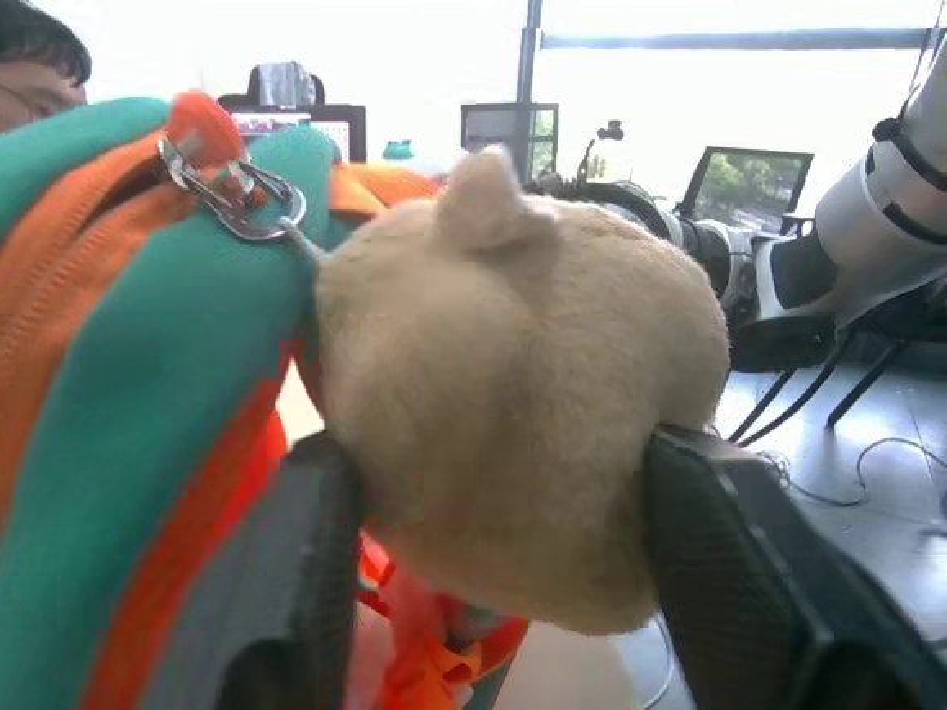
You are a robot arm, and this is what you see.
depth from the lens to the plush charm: 3.5 in
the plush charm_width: 2.0 in
